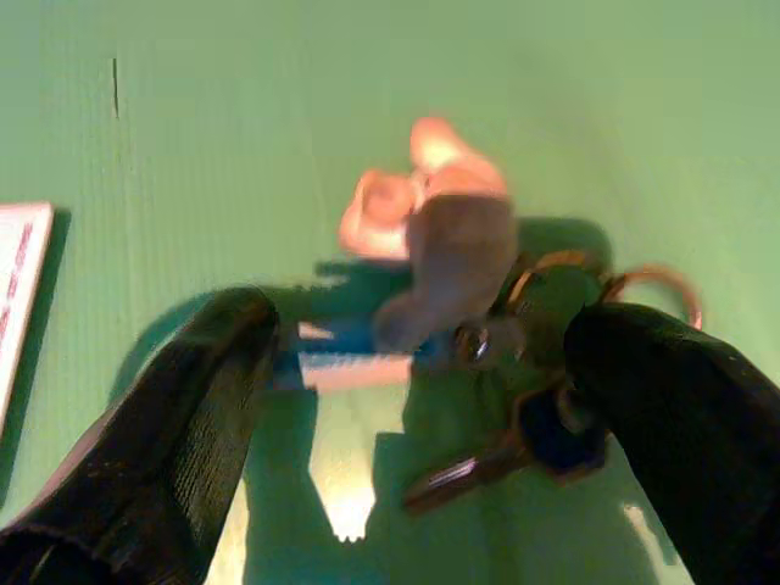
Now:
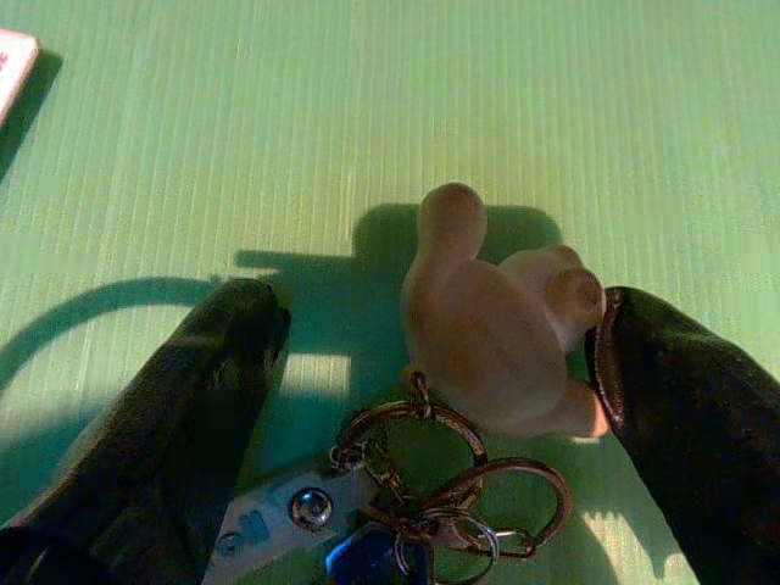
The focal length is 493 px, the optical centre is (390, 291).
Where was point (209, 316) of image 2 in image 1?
on the gripper
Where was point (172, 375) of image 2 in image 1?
on the gripper
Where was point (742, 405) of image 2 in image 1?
on the gripper
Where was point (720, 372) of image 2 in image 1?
on the gripper
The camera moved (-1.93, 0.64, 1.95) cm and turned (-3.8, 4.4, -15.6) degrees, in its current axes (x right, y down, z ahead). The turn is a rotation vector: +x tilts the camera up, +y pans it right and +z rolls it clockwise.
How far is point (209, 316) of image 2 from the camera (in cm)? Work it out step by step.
Match in image 1: it moves with the camera, so can't triangulate
Depth: about 8.0 cm
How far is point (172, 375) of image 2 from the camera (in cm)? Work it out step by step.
Match in image 1: it moves with the camera, so can't triangulate
Depth: about 6.7 cm
